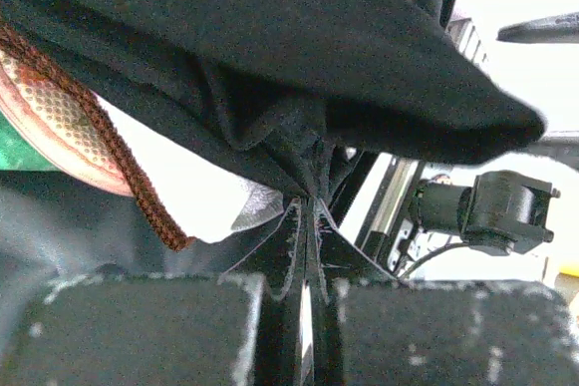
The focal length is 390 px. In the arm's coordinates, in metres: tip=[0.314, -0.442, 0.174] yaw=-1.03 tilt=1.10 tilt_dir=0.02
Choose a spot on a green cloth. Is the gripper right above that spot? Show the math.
Green cloth: pixel (10, 151)
Spot straight below the gripper: (265, 192)
Offset right in the picture ≈ -0.079 m
Offset up in the picture ≈ 0.018 m
Picture right, in the arm's axes = (cos(yaw), sin(yaw)) = (cos(-1.03), sin(-1.03)) = (0.515, -0.857)
Picture up, in the arm's axes = (-sin(yaw), cos(yaw)) = (0.857, 0.515)
Move = offset right · picture right + offset up · picture up = -0.079 · (0.515, -0.857) + 0.018 · (0.857, 0.515) = (-0.025, 0.077) m
New position = tip + move = (0.314, -0.442) + (-0.025, 0.077) = (0.289, -0.365) m
Length of the move = √((-0.025)² + 0.077²) = 0.081 m
Lined up (within 0.02 m)? 0.081 ≥ 0.02, so no
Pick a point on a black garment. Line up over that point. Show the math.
Black garment: pixel (271, 37)
Spot straight below the gripper: (265, 192)
Offset right in the picture ≈ -0.022 m
Offset up in the picture ≈ 0.054 m
Picture right, in the arm's axes = (cos(yaw), sin(yaw)) = (cos(-1.03), sin(-1.03)) = (0.515, -0.857)
Picture up, in the arm's axes = (-sin(yaw), cos(yaw)) = (0.857, 0.515)
Move = offset right · picture right + offset up · picture up = -0.022 · (0.515, -0.857) + 0.054 · (0.857, 0.515) = (0.035, 0.047) m
New position = tip + move = (0.314, -0.442) + (0.035, 0.047) = (0.349, -0.395) m
Length of the move = √(0.035² + 0.047²) = 0.059 m
Lined up to begin with (within 0.02 m)? 0.059 ≥ 0.02, so no
